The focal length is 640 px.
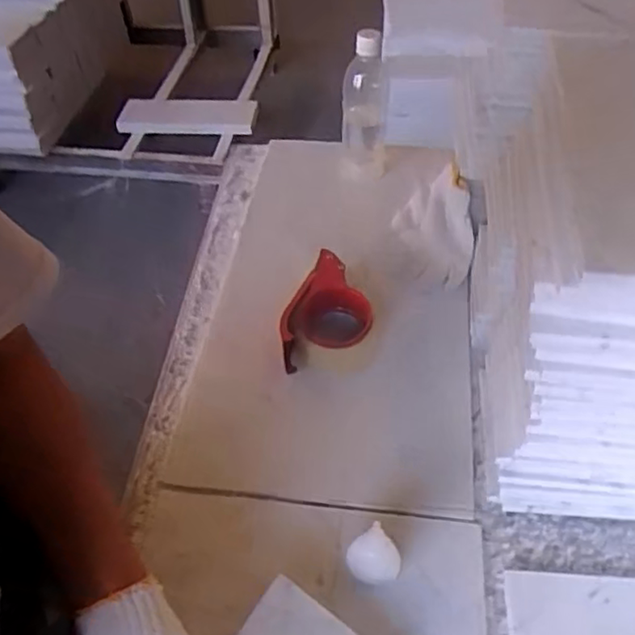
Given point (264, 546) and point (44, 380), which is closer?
point (44, 380)

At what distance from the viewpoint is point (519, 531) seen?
0.59m

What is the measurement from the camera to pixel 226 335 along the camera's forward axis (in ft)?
2.53

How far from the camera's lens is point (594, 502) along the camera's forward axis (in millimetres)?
574

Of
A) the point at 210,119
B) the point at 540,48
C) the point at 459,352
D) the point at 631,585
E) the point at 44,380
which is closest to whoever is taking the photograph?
the point at 44,380

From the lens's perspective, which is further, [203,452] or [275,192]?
[275,192]

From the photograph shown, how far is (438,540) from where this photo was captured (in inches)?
22.83

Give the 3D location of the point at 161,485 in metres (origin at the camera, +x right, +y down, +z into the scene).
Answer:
(-0.154, 0.166, 0.630)

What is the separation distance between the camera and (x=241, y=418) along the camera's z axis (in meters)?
0.68

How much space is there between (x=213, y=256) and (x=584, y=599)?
0.59 m

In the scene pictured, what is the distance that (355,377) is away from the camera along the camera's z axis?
71.6 centimetres

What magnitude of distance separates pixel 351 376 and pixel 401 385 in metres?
0.06

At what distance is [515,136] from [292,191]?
362mm

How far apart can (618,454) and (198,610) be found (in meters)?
0.37

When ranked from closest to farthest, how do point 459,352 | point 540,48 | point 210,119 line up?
point 540,48
point 459,352
point 210,119

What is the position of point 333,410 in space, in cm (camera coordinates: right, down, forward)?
(1.7, 9.9, 68.2)

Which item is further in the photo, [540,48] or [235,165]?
[235,165]

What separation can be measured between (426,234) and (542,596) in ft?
1.59

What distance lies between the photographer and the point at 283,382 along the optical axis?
71.3cm

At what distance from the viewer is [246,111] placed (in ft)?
7.48

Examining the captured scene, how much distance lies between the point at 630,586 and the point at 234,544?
1.137ft

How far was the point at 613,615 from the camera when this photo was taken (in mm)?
532

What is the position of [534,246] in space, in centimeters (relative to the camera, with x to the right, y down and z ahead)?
(14.2, -4.6, 41.8)
